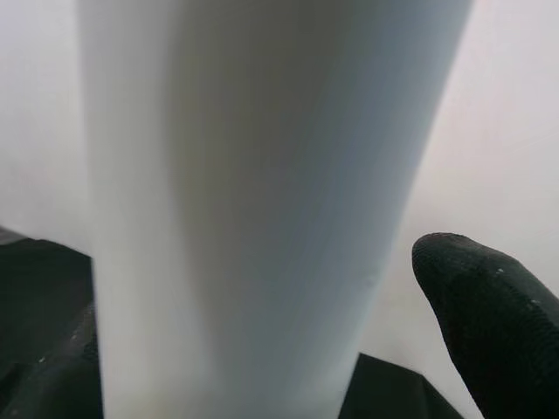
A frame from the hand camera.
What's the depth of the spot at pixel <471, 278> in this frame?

0.076 meters.

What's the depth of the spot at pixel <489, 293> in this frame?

0.071 meters.

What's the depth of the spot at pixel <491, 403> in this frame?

0.068 meters.

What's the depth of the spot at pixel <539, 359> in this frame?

0.062 meters.

